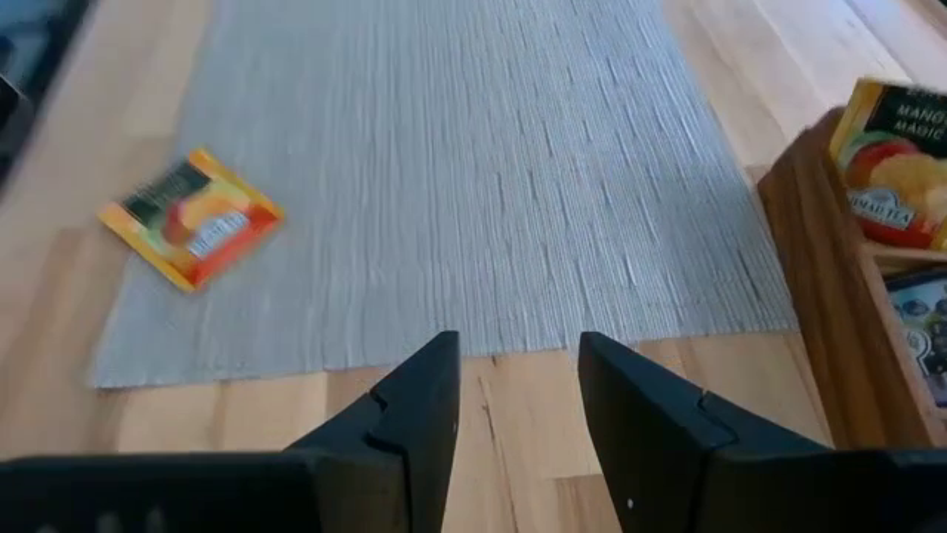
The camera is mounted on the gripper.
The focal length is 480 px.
The depth of the orange tea sachet at <892, 163> is two hundred thirty-eight millimetres.
Relative to the end effector, the orange tea sachet at <892, 163> falls on the right.
For pointing at the orange tea sachet at <892, 163>, the required shift in the wrist image is up.
